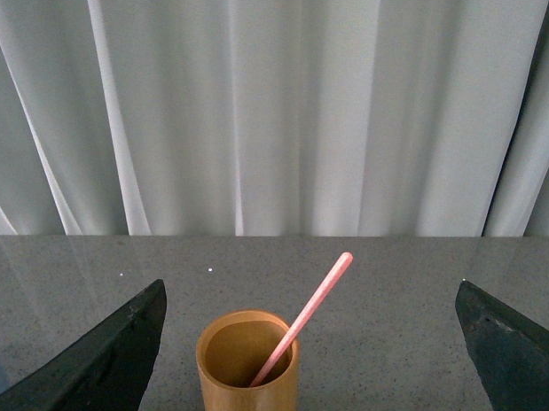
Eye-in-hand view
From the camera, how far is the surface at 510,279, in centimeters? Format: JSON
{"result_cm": 55.2}
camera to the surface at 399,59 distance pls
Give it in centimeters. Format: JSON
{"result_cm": 50.3}
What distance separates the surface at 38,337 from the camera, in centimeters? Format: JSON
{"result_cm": 46.0}
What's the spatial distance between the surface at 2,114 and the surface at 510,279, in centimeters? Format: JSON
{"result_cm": 86.2}
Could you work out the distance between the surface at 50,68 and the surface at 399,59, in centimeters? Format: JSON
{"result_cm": 50.7}
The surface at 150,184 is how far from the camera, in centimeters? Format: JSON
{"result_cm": 61.2}
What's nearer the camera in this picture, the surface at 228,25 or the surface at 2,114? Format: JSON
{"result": "surface at 228,25"}
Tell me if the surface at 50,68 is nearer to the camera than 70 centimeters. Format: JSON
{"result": true}
